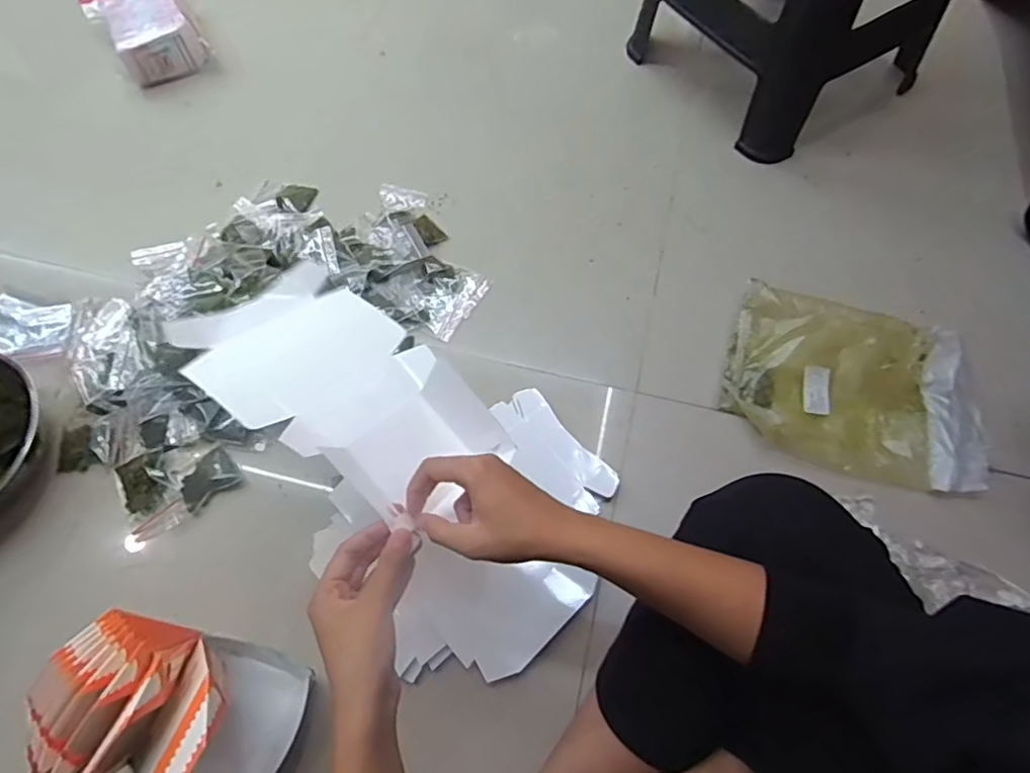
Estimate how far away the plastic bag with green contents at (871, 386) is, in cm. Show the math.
Edges: (725, 357), (981, 425)
True size ~ 31.9 cm
Size in the image = sqrt((981 - 725)**2 + (425 - 357)**2) = 265 px
Focal length ~ 570 px
Distance = focal length * true size / size in the image = 570 * 31.9 / 265 = 68.6 cm
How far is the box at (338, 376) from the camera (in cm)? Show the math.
Edges: (164, 329), (512, 456)
True size ~ 33.1 cm
Size in the image = sqrt((512 - 164)**2 + (456 - 329)**2) = 370 px
Distance = focal length * true size / size in the image = 570 * 33.1 / 370 = 51.0 cm
